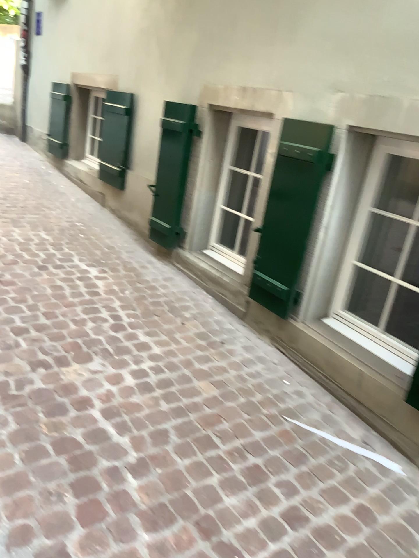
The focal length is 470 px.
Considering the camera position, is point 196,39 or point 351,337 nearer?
point 351,337

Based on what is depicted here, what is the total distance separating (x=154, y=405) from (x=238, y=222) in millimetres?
1802

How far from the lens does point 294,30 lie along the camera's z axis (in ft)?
7.89

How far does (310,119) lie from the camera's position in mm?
2424

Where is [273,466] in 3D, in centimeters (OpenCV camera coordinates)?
(25, 74, 179)

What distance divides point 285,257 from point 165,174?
1.32 m

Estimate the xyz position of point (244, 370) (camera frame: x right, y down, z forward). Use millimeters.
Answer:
(183, 503, 2398)

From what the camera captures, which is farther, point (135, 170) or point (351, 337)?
point (135, 170)

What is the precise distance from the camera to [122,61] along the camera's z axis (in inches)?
170

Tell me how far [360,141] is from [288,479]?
1610mm

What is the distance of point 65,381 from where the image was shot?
2016 millimetres

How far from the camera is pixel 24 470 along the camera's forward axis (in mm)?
1543

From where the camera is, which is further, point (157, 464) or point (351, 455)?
point (351, 455)

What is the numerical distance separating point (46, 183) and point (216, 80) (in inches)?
101

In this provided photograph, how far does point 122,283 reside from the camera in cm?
309

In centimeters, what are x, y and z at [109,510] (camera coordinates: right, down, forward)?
(-31, 75, 147)

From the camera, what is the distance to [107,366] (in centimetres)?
219

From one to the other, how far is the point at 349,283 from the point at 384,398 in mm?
699

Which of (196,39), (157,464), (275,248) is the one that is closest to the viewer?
(157,464)

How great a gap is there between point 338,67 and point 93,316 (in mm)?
1805

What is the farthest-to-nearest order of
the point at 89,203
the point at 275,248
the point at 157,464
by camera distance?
the point at 89,203
the point at 275,248
the point at 157,464

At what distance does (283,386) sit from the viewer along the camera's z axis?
233cm

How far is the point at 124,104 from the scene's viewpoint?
161 inches
